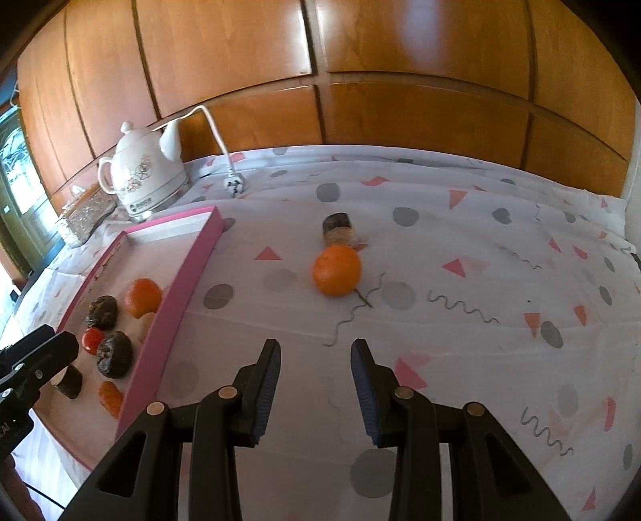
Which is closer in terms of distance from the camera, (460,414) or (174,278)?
(460,414)

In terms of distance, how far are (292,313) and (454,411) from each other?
0.141 meters

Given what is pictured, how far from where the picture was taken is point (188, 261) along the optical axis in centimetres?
20.6

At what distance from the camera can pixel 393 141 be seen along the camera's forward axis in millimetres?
365

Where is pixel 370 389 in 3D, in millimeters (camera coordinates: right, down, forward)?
(20, 39, 79)

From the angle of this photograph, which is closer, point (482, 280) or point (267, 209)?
point (482, 280)

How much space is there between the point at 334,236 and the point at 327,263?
0.047m

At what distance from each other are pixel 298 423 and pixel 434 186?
28.6 cm

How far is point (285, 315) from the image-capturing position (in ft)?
0.621

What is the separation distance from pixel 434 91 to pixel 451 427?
1.445 ft

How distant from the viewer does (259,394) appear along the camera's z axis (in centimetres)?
7.7

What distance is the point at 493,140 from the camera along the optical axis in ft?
0.975

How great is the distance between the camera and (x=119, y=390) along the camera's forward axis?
14.2cm

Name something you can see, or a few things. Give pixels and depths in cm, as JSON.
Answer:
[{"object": "desk", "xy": [460, 341], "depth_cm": 15.5}]

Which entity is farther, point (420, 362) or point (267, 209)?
point (267, 209)

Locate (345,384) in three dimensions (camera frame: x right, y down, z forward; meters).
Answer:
(0.020, 0.067, 0.147)

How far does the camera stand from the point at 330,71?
29.7 centimetres

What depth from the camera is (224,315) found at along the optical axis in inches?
7.60
